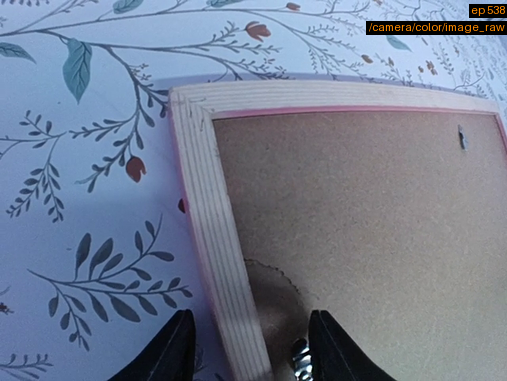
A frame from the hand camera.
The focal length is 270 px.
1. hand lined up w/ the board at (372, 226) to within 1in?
No.
